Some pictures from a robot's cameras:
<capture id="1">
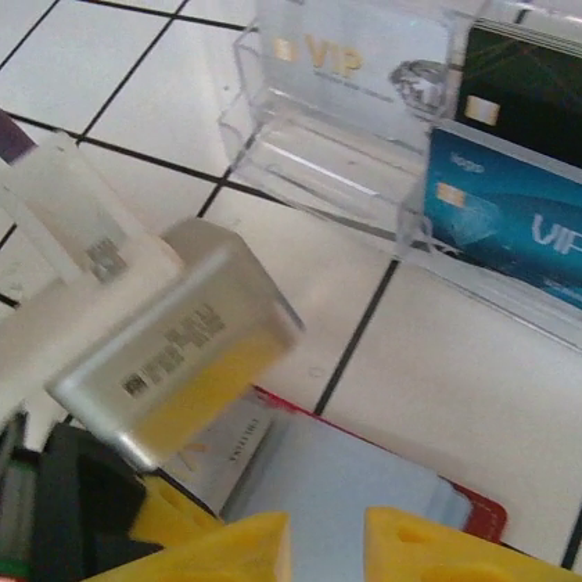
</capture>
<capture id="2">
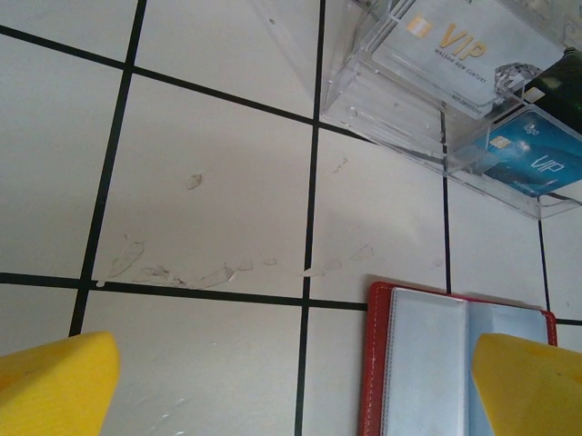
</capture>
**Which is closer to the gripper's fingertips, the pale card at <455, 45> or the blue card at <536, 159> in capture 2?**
The pale card

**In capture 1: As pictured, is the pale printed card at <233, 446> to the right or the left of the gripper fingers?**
Left

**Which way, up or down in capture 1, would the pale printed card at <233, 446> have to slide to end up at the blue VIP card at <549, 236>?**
Up

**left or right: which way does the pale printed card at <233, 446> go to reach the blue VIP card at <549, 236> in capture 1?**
Right

